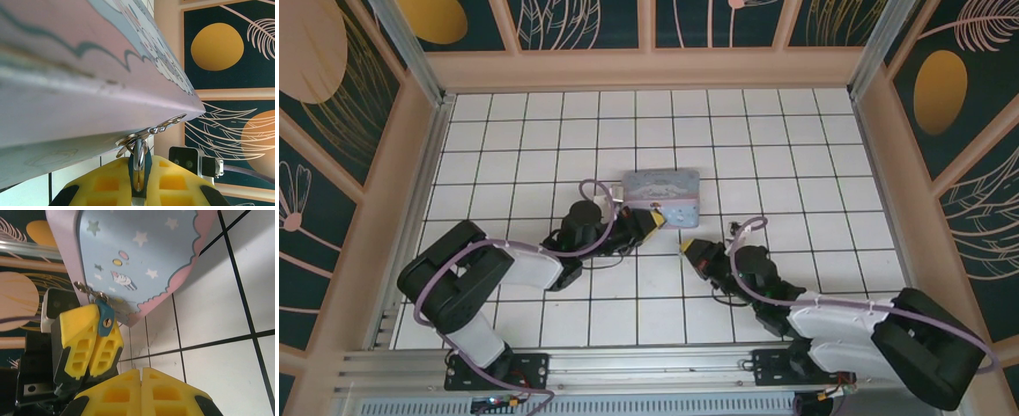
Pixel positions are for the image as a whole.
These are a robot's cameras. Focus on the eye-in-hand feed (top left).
Q1. the depth at the padlock at x=138, y=165 in centimeters? Answer in a sentence.
A1. The camera sees the padlock at x=138, y=165 at a depth of 7 cm.

Q2. please estimate depth for pixel x=225, y=76
I need it in centimeters. Answer in a sentence.
A2. The estimated depth of pixel x=225, y=76 from the camera is 62 cm.

Q3. Pixel x=210, y=117 — depth in centimeters? Answer in a sentence.
A3. From the viewpoint of this photo, pixel x=210, y=117 is 63 cm away.

Q4. Figure out whether pixel x=125, y=161 or pixel x=247, y=58 is nearer the camera. Answer in a sentence.
A4. Between pixel x=125, y=161 and pixel x=247, y=58, the nearer to the camera turns out to be pixel x=125, y=161.

Q5. I want to know how far pixel x=213, y=56 is from the camera. I need it in centimeters. Answer in a sentence.
A5. Looking through the camera, pixel x=213, y=56 is about 63 cm away.

Q6. Pixel x=159, y=151 is how far from the camera in centimeters? Answer in a sentence.
A6. The camera depth at pixel x=159, y=151 is 68 cm.

